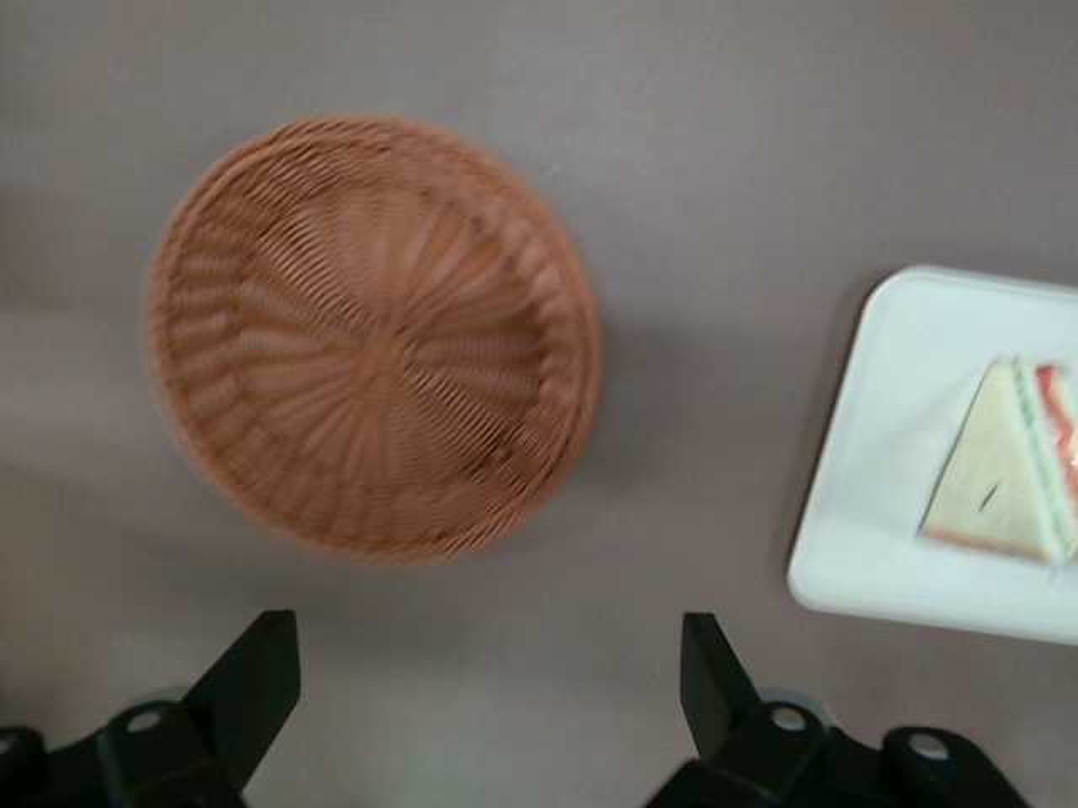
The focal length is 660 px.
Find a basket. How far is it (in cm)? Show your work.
Pixel: (373, 315)
Edge pixels: (150, 340), (598, 340)
Size in the image = 598 - 150 = 448 px
Actual size ≈ 28.8 cm
Depth = focal length · actual size / size in the image = 660 · 28.8 / 448 = 42.4 cm
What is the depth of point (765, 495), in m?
0.500
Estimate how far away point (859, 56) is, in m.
0.409
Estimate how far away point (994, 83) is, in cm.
41.2
